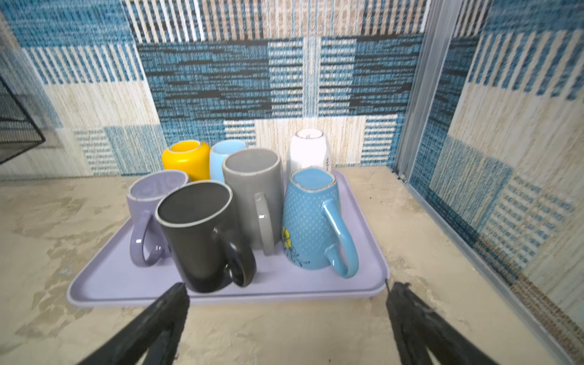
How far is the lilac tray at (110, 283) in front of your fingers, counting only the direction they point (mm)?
Approximately 116 mm.
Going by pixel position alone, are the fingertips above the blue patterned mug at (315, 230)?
Nope.
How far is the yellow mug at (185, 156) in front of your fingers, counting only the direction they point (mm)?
Approximately 246 mm.
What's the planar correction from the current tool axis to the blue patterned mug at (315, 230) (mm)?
You'd move 33 mm to the right and 66 mm down.
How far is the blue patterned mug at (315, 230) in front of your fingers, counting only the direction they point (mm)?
Approximately 123 mm.
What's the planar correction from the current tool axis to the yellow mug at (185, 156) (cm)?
The alignment correction needed for the yellow mug at (185, 156) in the tool frame is 15.9 cm to the left and 2.8 cm down.
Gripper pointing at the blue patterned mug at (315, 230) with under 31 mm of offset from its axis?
nope
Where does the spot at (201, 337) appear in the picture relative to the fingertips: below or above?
The spot at (201, 337) appears below the fingertips in the picture.
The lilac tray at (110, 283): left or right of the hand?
The answer is left.
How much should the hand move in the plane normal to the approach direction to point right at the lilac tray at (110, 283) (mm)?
The sideways and vertical offset from the gripper's axis to the lilac tray at (110, 283) is 221 mm to the left and 137 mm down.
